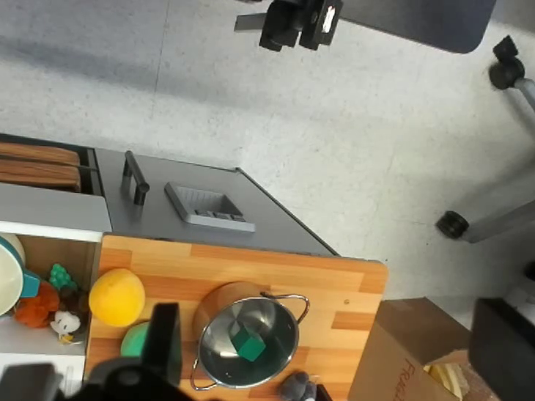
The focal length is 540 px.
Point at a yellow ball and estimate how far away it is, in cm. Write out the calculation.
Pixel: (116, 295)
Edge pixels: (103, 321), (133, 273)
Span in the image = sqrt((133 - 103)^2 + (321 - 273)^2) = 57 px
Physical span: about 6.2 cm
Distance from the camera = focal length * physical span / span in the image = 540 * 6.2 / 57 = 58.7 cm
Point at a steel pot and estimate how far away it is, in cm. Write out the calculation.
Pixel: (240, 306)
Edge pixels: (247, 387), (252, 283)
Span in the image = sqrt((252 - 247)^2 + (387 - 283)^2) = 104 px
Physical span: about 14.2 cm
Distance from the camera = focal length * physical span / span in the image = 540 * 14.2 / 104 = 73.7 cm
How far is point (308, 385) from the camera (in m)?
0.780
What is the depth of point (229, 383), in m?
0.692
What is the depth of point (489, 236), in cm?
141.7
